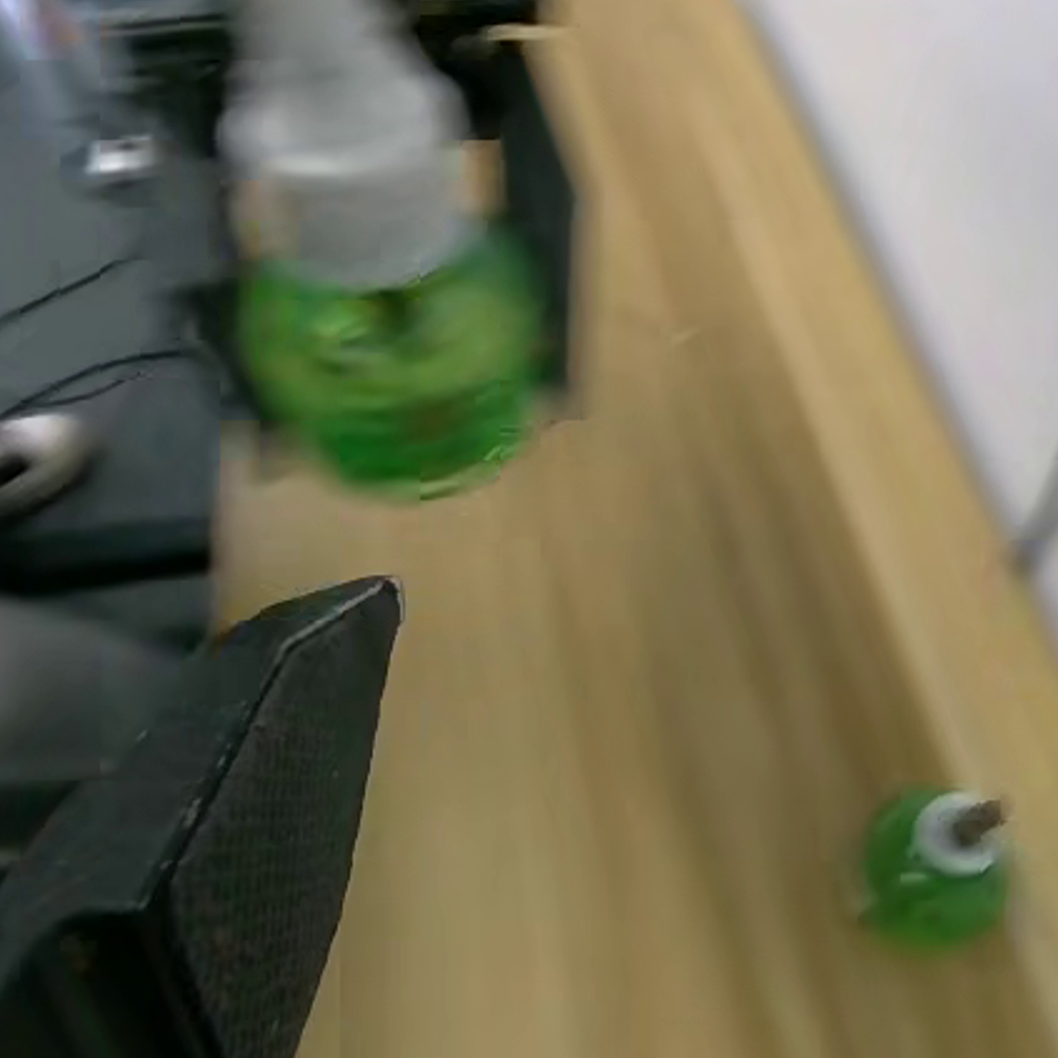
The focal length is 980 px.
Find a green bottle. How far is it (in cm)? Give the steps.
Pixel: (936, 874)
Endpoints: (934, 791), (934, 946)
Size in the image = 946 - 791 = 155 px
Physical size ~ 4.5 cm
Distance = focal length * physical size / size in the image = 980 * 4.5 / 155 = 28.5 cm
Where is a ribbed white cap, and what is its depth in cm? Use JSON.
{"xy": [341, 123], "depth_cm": 12.0}
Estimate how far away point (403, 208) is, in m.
0.126
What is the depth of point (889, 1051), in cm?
27.6
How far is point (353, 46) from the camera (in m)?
0.118
